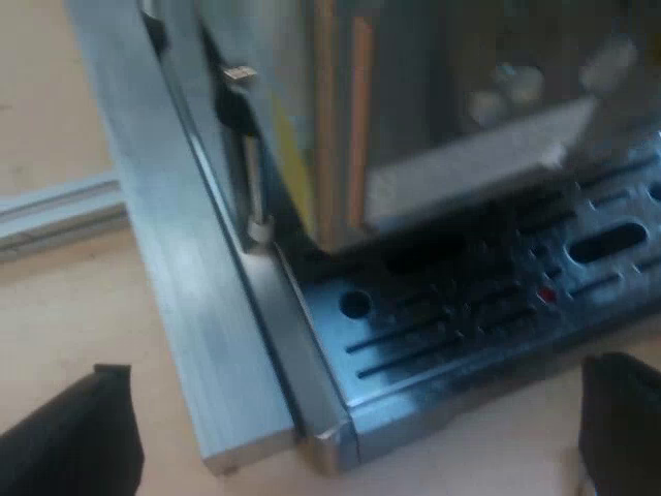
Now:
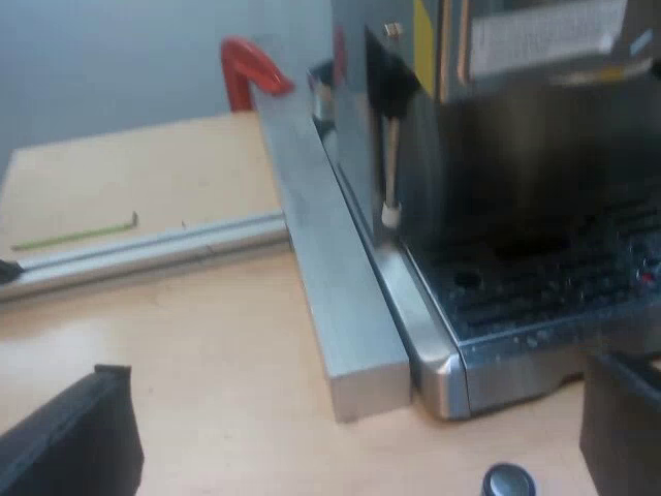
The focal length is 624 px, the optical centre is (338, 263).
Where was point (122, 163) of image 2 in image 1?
out of view
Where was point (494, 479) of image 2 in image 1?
out of view
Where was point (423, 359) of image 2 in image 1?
[309, 422]
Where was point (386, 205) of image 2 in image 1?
[255, 221]
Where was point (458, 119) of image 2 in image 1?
hidden
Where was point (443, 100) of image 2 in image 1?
[328, 250]
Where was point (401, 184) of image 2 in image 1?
[273, 198]
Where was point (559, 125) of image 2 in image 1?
hidden
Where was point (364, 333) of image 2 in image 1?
[235, 388]
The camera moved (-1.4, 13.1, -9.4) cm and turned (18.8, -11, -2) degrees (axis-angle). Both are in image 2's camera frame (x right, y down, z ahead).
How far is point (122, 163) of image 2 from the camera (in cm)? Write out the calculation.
Same point in image 1: out of view, so can't triangulate
Depth ≈ 67.8 cm
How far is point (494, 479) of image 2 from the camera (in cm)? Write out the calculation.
Same point in image 1: out of view, so can't triangulate
Depth ≈ 30.3 cm
